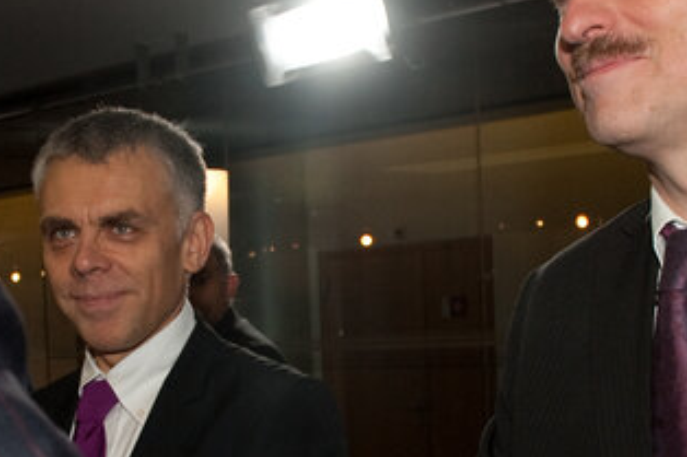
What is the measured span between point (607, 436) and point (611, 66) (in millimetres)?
467

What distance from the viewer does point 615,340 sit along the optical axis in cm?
156

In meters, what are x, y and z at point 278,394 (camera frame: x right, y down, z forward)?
(-0.11, 0.29, 2.17)

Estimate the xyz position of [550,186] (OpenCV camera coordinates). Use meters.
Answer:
(1.00, -0.20, 6.09)

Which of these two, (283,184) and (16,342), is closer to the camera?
(16,342)

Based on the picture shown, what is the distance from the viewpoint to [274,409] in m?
2.13

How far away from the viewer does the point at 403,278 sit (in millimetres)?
6732

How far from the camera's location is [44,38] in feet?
21.9

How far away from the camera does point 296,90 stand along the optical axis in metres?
7.15

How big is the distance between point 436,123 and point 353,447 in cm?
182

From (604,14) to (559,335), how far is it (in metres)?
0.42

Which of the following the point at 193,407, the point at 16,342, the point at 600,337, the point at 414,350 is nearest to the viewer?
the point at 16,342

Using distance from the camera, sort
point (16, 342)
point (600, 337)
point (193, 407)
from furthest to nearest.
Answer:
point (193, 407) → point (600, 337) → point (16, 342)

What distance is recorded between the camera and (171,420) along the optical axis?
215 cm

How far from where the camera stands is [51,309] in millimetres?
8967

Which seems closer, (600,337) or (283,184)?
(600,337)

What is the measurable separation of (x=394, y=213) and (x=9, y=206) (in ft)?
11.8

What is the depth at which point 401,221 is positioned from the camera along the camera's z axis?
6.81 m

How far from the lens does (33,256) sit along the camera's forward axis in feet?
30.6

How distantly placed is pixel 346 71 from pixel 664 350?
5549 mm

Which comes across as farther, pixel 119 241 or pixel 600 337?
pixel 119 241

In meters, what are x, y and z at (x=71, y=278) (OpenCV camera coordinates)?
(-0.52, 0.10, 2.34)

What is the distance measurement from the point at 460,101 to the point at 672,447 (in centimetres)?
512
